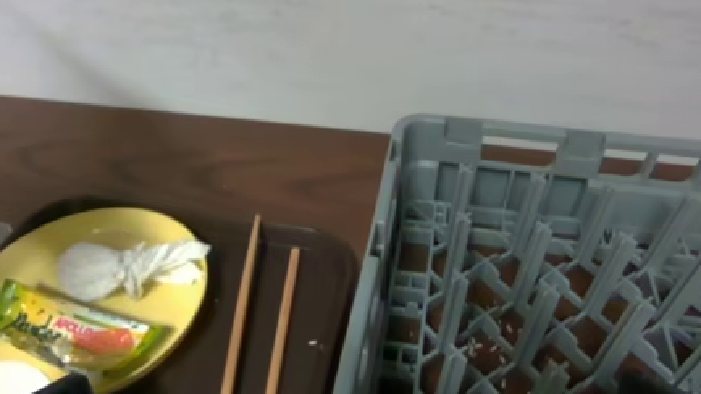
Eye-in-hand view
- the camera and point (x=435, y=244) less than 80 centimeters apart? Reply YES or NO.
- YES
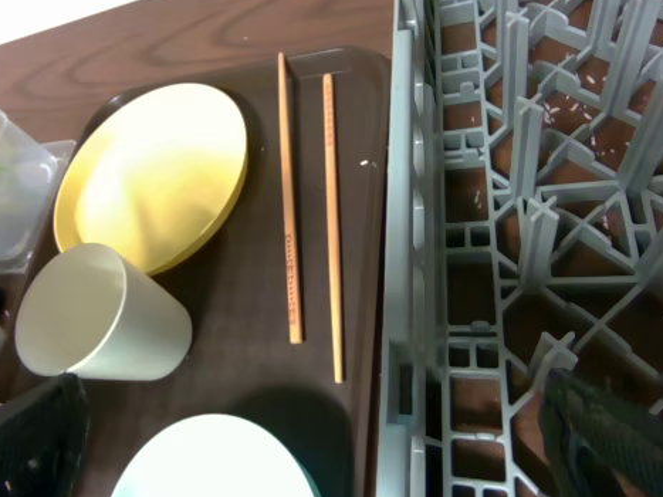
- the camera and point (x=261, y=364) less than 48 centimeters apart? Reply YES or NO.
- YES
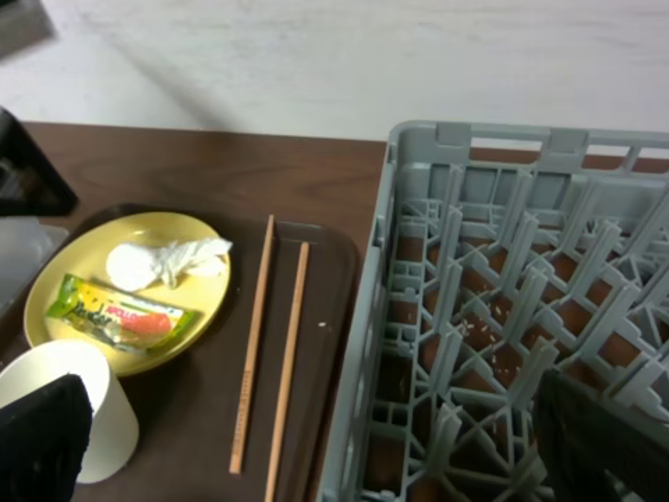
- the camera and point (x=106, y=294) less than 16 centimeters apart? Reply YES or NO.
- NO
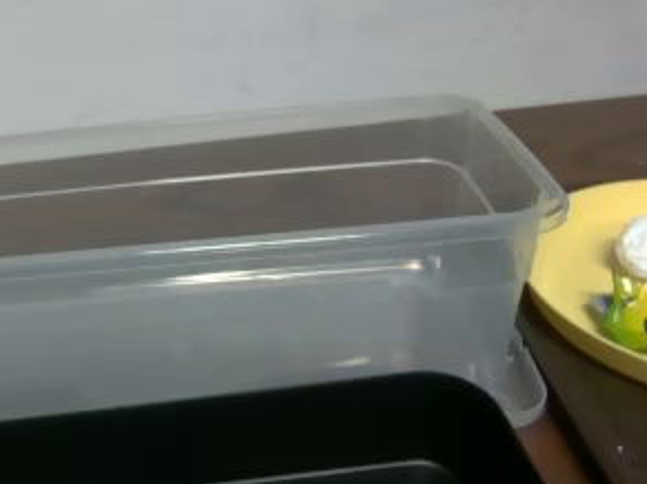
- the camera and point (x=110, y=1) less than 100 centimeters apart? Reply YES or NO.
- YES
